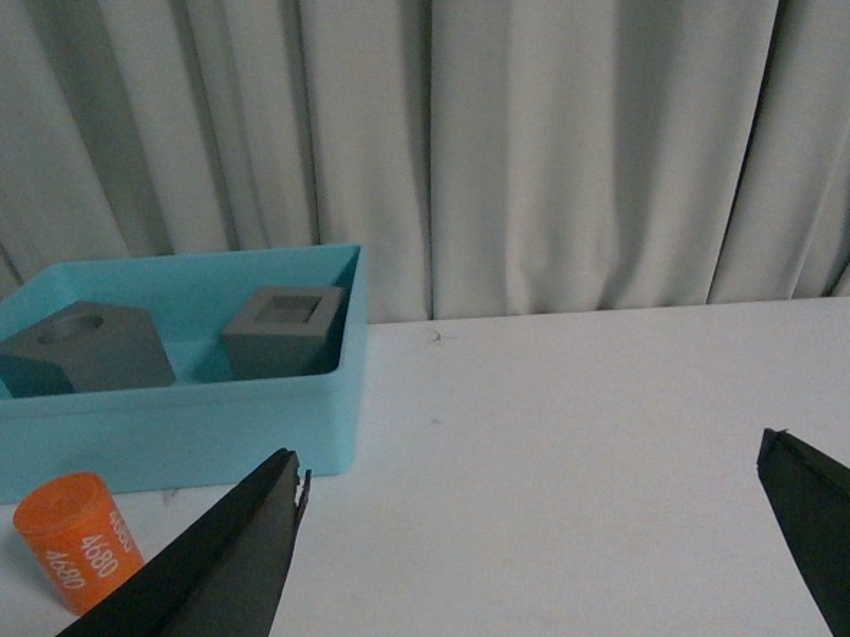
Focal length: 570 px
Which direction, right or left, should a viewer glance to move from the orange cylinder seen at (68, 520) over to the square-recess cube seen at (285, 333) in this picture?
right
If a robot cleared objects in order of distance from the camera, nearest first, would the square-recess cube seen at (285, 333) be cleared before the orange cylinder seen at (68, 520)?
no
When the square-recess cube seen at (285, 333) is pulled away from the orange cylinder seen at (68, 520), which side of the square-recess cube seen at (285, 333) goes first, left or right?
right
If the orange cylinder seen at (68, 520) and the square-recess cube seen at (285, 333) swapped places, would the orange cylinder seen at (68, 520) end up farther from the camera than it is now?
yes
